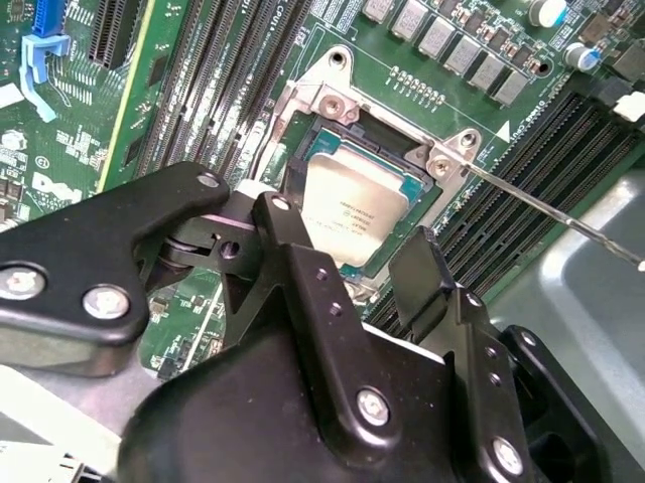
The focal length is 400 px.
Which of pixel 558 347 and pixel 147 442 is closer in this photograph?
pixel 147 442

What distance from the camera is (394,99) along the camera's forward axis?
13.9cm

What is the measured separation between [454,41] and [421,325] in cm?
8.9

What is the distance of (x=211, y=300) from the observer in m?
0.193

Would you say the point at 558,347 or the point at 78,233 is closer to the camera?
the point at 78,233

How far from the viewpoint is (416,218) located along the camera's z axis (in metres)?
0.165

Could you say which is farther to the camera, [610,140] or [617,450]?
[610,140]

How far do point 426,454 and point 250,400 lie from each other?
0.033 m

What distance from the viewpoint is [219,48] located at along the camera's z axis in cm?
12.9

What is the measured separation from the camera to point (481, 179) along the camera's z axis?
0.156m

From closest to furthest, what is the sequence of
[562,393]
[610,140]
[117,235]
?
[117,235]
[562,393]
[610,140]

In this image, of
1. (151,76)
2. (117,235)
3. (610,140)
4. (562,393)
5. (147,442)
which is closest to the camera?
(147,442)

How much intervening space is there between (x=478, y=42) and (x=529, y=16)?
1.7 cm

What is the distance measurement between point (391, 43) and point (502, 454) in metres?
0.119

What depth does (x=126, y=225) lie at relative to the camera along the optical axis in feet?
0.254

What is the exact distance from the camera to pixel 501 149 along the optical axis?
14.9 cm

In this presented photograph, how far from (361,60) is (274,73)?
0.096 feet

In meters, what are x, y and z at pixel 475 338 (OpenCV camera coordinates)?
(0.037, 0.024, 0.097)

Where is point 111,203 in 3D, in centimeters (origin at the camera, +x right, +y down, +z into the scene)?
(-4.3, -0.7, 8.0)

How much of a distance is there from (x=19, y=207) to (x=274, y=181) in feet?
0.357

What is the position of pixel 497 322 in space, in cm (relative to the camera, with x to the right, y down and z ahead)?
(8.2, 3.9, 18.5)

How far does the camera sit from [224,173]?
15.3 centimetres

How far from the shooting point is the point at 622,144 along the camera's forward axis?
0.474 ft
